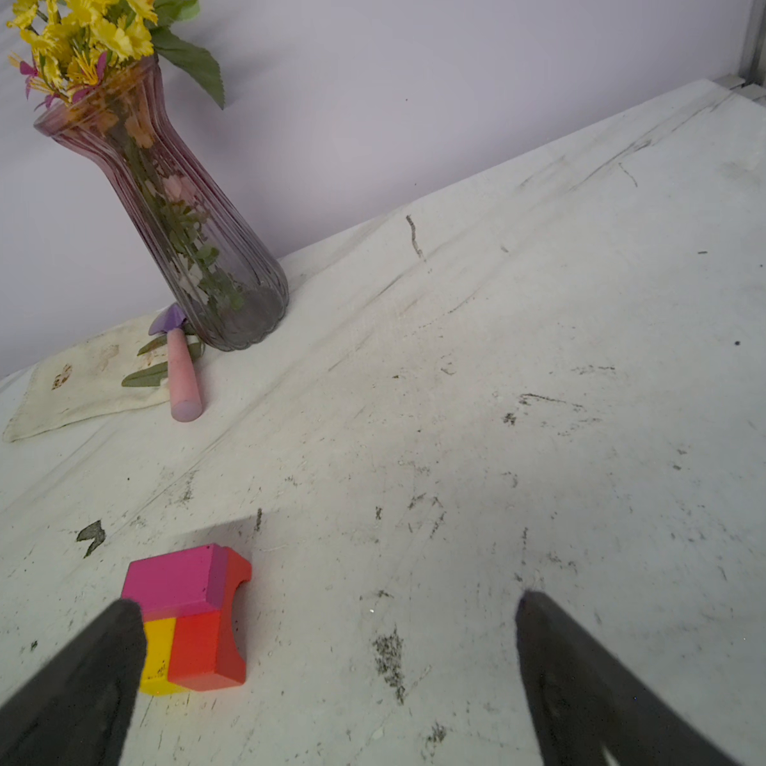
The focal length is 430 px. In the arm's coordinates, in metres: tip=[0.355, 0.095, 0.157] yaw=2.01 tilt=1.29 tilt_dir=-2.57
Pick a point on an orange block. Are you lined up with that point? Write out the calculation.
Orange block: pixel (205, 660)
Going straight down, the gripper lands at: (455, 721)
Error right in the picture ≈ -0.114 m
Error up in the picture ≈ 0.026 m
Picture right, in the arm's axes = (cos(yaw), sin(yaw)) = (cos(2.01), sin(2.01)) = (-0.425, 0.905)
Picture up, in the arm's axes = (-sin(yaw), cos(yaw)) = (-0.905, -0.425)
Move = error right × picture right + error up × picture up = -0.114 × (-0.425, 0.905) + 0.026 × (-0.905, -0.425) = (0.025, -0.114) m
New position = tip + move = (0.355, 0.095) + (0.025, -0.114) = (0.380, -0.019) m
Distance to move = √(0.025² + (-0.114)²) = 0.117 m
Lined up (within 0.02 m)? 0.117 ≥ 0.02, so no
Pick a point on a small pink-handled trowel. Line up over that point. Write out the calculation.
Small pink-handled trowel: pixel (183, 386)
Going straight down, the gripper lands at: (455, 721)
Error right in the picture ≈ -0.181 m
Error up in the picture ≈ 0.226 m
Picture right, in the arm's axes = (cos(yaw), sin(yaw)) = (cos(2.01), sin(2.01)) = (-0.425, 0.905)
Picture up, in the arm's axes = (-sin(yaw), cos(yaw)) = (-0.905, -0.425)
Move = error right × picture right + error up × picture up = -0.181 × (-0.425, 0.905) + 0.226 × (-0.905, -0.425) = (-0.128, -0.260) m
New position = tip + move = (0.355, 0.095) + (-0.128, -0.260) = (0.227, -0.165) m
Distance to move = √((-0.128)² + (-0.260)²) = 0.290 m
Lined up before moving (within 0.02 m)? 0.290 ≥ 0.02, so no
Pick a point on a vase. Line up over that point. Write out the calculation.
Vase: pixel (226, 279)
Going straight down, the gripper lands at: (455, 721)
Error right in the picture ≈ -0.120 m
Error up in the picture ≈ 0.284 m
Picture right, in the arm's axes = (cos(yaw), sin(yaw)) = (cos(2.01), sin(2.01)) = (-0.425, 0.905)
Picture up, in the arm's axes = (-sin(yaw), cos(yaw)) = (-0.905, -0.425)
Move = error right × picture right + error up × picture up = -0.120 × (-0.425, 0.905) + 0.284 × (-0.905, -0.425) = (-0.206, -0.229) m
New position = tip + move = (0.355, 0.095) + (-0.206, -0.229) = (0.149, -0.134) m
Distance to move = √((-0.206)² + (-0.229)²) = 0.308 m
Lined up before moving (within 0.02 m)? 0.308 ≥ 0.02, so no
